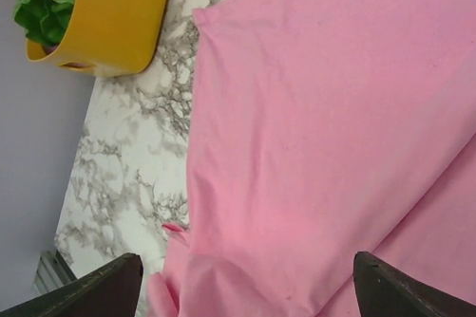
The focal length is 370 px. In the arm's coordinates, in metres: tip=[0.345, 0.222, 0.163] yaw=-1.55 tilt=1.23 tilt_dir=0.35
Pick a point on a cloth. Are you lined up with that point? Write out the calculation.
Cloth: pixel (382, 119)
Going straight down, the gripper lands at: (396, 275)
Gap right in the picture ~ 0.002 m
Gap up in the picture ~ 0.113 m
Picture right, in the arm's axes = (cos(yaw), sin(yaw)) = (cos(-1.55), sin(-1.55)) = (0.021, -1.000)
Picture up, in the arm's axes = (-sin(yaw), cos(yaw)) = (1.000, 0.021)
Move = gap right * picture right + gap up * picture up = 0.002 * (0.021, -1.000) + 0.113 * (1.000, 0.021) = (0.113, 0.000) m
New position = tip + move = (0.345, 0.222) + (0.113, 0.000) = (0.458, 0.222) m
Length of the move = sqrt(0.113**2 + 0.000**2) = 0.113 m
Lined up (within 0.02 m)? 0.113 >= 0.02, so no
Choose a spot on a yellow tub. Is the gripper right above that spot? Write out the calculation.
Yellow tub: pixel (109, 41)
Going straight down, the gripper lands at: (396, 275)
Gap right in the picture ~ -0.310 m
Gap up in the picture ~ 0.306 m
Picture right, in the arm's axes = (cos(yaw), sin(yaw)) = (cos(-1.55), sin(-1.55)) = (0.021, -1.000)
Picture up, in the arm's axes = (-sin(yaw), cos(yaw)) = (1.000, 0.021)
Move = gap right * picture right + gap up * picture up = -0.310 * (0.021, -1.000) + 0.306 * (1.000, 0.021) = (0.299, 0.316) m
New position = tip + move = (0.345, 0.222) + (0.299, 0.316) = (0.644, 0.538) m
Length of the move = sqrt(0.299**2 + 0.316**2) = 0.435 m
Lined up (within 0.02 m)? 0.435 >= 0.02, so no
